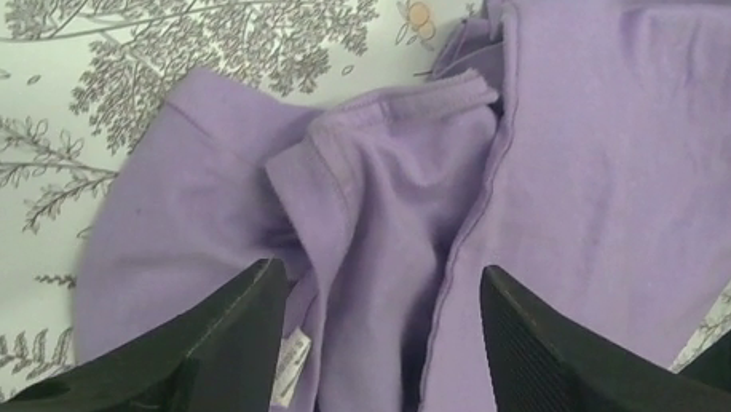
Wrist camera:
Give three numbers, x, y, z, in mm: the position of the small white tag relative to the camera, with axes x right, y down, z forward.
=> -32, 53, 224
